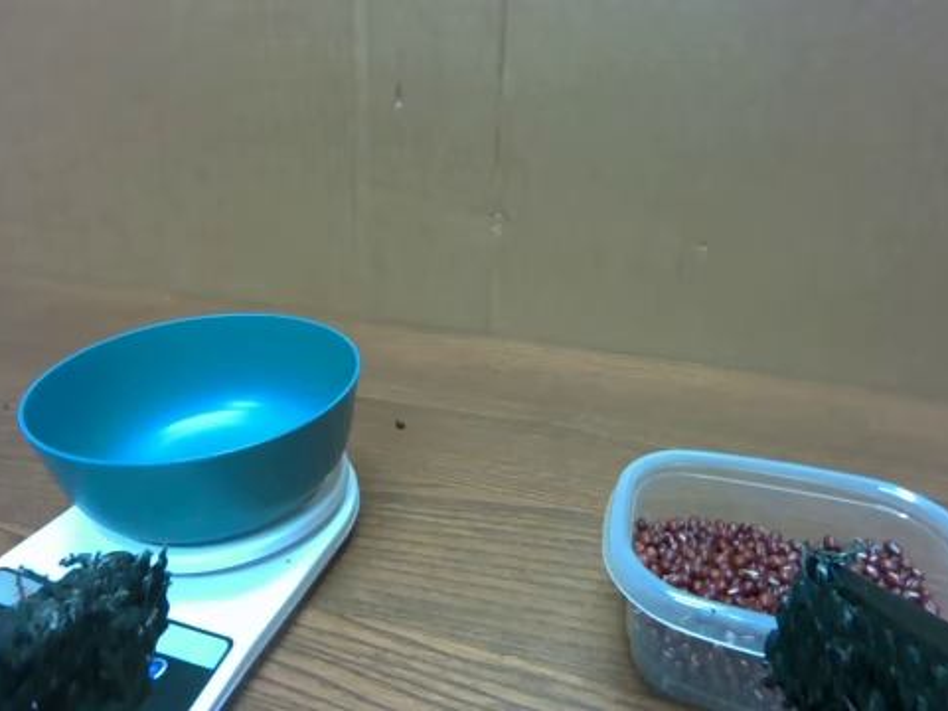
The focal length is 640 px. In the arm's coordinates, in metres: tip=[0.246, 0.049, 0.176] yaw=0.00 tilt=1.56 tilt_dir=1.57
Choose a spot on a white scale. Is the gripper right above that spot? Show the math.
White scale: pixel (241, 581)
Where the gripper would land: below the image
Error right in the image ≈ -0.112 m
Error up in the image ≈ 0.163 m
Image right, in the arm's axes = (cos(yaw), sin(yaw)) = (cos(0.00), sin(0.00)) = (1.000, 0.000)
Image up, in the arm's axes = (-sin(yaw), cos(yaw)) = (0.000, 1.000)
Move = error right × image right + error up × image up = -0.112 × (1.000, 0.000) + 0.163 × (0.000, 1.000) = (-0.112, 0.163) m
Goal = tip + move = (0.246, 0.049) + (-0.112, 0.163) = (0.134, 0.212) m
Distance to move = √((-0.112)² + 0.163²) = 0.198 m
Lined up (within 0.02 m)? 0.198 ≥ 0.02, so no
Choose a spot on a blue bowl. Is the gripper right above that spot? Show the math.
Blue bowl: pixel (184, 421)
Where the gripper would land: below the image
Error right in the image ≈ -0.181 m
Error up in the image ≈ 0.270 m
Image right, in the arm's axes = (cos(yaw), sin(yaw)) = (cos(0.00), sin(0.00)) = (1.000, 0.000)
Image up, in the arm's axes = (-sin(yaw), cos(yaw)) = (0.000, 1.000)
Move = error right × image right + error up × image up = -0.181 × (1.000, 0.000) + 0.270 × (0.000, 1.000) = (-0.181, 0.270) m
Goal = tip + move = (0.246, 0.049) + (-0.181, 0.270) = (0.065, 0.319) m
Distance to move = √((-0.181)² + 0.270²) = 0.325 m
Lined up (within 0.02 m)? 0.325 ≥ 0.02, so no
